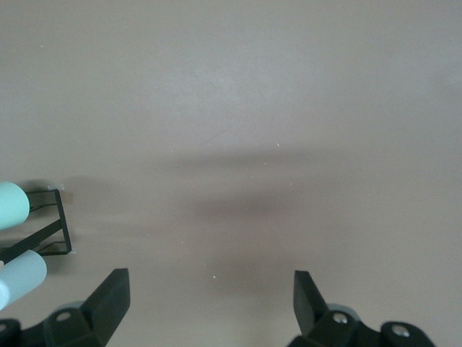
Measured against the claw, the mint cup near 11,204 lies left.
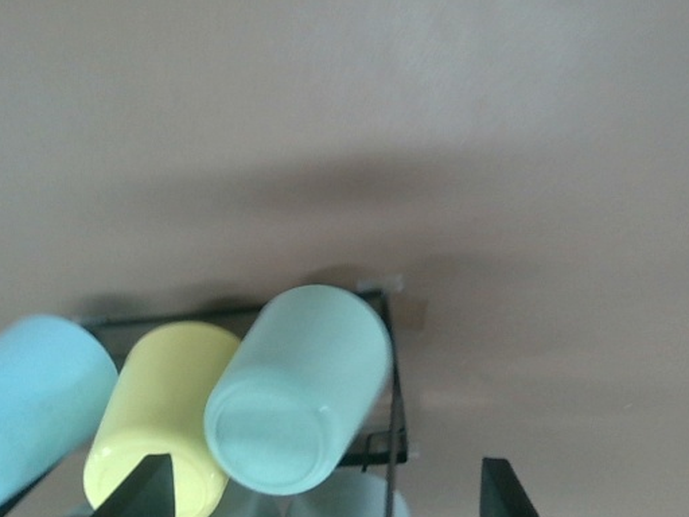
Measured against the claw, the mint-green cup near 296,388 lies left.
